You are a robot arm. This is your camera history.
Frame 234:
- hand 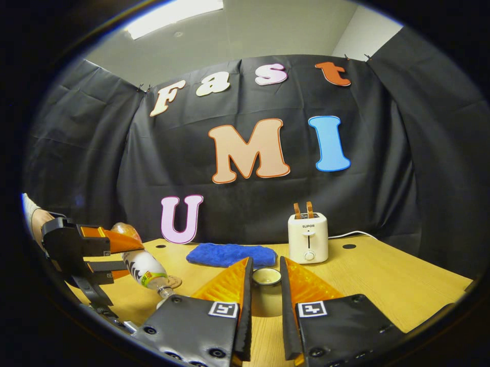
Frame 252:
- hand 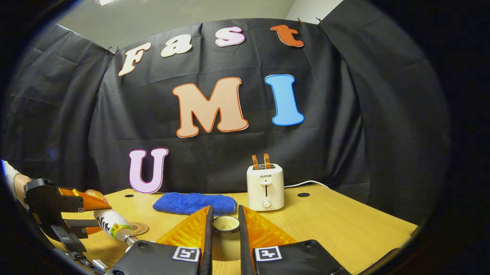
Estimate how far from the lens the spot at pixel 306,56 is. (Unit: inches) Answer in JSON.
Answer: {"result_in": 30.0}
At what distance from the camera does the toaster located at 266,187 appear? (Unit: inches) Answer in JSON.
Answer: {"result_in": 18.1}
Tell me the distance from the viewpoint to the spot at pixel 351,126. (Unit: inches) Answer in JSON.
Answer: {"result_in": 25.2}
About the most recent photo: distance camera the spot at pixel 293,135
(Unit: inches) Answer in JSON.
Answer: {"result_in": 28.0}
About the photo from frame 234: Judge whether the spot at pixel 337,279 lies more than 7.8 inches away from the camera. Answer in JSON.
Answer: {"result": true}
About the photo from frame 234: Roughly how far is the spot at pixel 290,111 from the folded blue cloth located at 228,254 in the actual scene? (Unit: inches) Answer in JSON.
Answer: {"result_in": 31.3}
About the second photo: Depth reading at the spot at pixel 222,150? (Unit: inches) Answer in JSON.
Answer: {"result_in": 29.0}
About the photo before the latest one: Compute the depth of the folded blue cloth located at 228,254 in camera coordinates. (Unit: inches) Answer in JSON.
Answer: {"result_in": 21.3}
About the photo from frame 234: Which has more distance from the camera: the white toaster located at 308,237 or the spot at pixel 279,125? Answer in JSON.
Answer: {"result": "spot at pixel 279,125"}
